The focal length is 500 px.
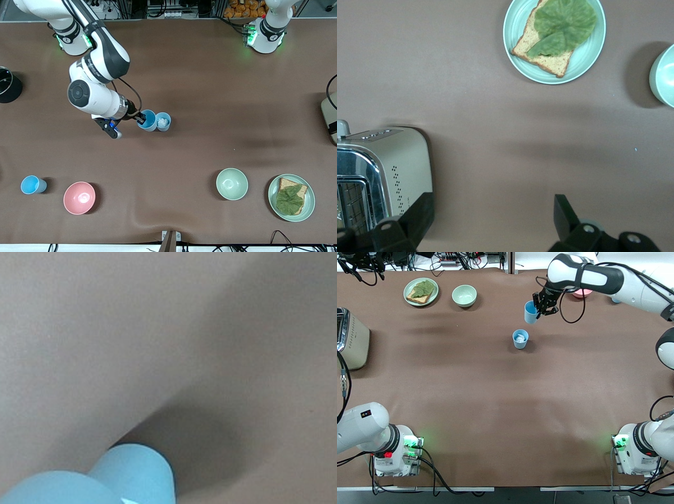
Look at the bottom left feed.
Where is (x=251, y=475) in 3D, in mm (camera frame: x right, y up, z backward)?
(57, -67, -334)

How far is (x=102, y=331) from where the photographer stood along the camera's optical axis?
310 millimetres

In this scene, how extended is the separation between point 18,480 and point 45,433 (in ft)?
0.15

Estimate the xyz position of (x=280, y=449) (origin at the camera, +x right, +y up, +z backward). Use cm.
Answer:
(7.4, -4.8, -32.5)

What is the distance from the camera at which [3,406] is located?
1.101ft

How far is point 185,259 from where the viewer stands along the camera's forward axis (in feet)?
0.95

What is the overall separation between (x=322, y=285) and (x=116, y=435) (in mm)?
158

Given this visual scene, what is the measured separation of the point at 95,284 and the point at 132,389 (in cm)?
6.9

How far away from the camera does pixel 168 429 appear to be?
32.6cm

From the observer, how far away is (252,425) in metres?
0.32

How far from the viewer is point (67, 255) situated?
297mm

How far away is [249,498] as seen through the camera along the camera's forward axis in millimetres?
341

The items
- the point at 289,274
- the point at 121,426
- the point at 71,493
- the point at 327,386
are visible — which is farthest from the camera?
the point at 121,426

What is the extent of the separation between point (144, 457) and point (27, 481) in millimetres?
136

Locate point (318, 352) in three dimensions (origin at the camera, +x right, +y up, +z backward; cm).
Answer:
(8.9, 1.5, -30.1)

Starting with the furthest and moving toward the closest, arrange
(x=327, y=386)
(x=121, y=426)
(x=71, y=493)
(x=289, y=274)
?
1. (x=121, y=426)
2. (x=327, y=386)
3. (x=289, y=274)
4. (x=71, y=493)

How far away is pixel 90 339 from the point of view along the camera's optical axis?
31.3cm

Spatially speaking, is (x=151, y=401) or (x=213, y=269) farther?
(x=151, y=401)

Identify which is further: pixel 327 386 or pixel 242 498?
pixel 242 498

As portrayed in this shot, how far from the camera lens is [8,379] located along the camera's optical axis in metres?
0.33

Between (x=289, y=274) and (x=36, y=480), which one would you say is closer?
(x=36, y=480)

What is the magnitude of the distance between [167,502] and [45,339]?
128mm

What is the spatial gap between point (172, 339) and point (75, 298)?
63mm
